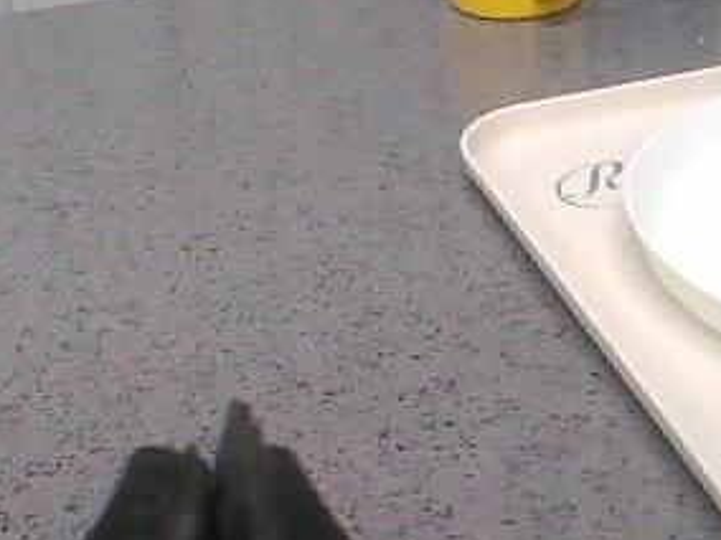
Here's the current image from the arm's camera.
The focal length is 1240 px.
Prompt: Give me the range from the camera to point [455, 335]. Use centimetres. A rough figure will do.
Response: 40 cm

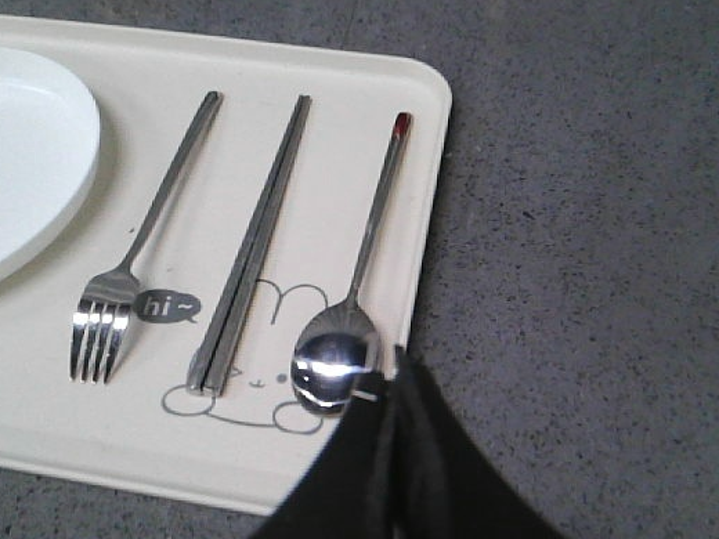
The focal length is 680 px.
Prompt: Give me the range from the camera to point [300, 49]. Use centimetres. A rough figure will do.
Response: 40 cm

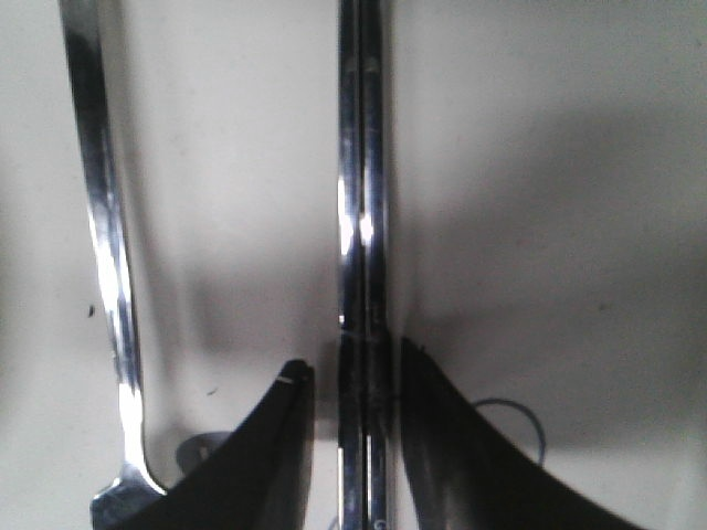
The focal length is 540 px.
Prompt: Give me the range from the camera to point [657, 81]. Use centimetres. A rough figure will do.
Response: 10 cm

